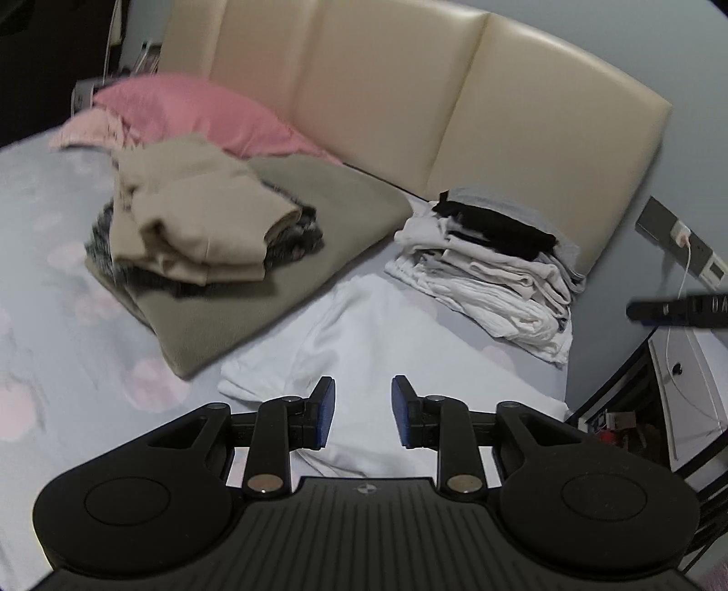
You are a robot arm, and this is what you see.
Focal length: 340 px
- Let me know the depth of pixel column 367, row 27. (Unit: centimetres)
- 63.9 cm
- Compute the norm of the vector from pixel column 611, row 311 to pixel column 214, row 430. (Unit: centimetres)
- 96.0 cm
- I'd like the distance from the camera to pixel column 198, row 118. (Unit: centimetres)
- 56.8 cm
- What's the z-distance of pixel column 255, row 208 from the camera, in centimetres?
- 35.6 cm
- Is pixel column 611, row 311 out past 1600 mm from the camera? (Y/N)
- N
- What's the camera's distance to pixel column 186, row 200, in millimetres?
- 304 mm
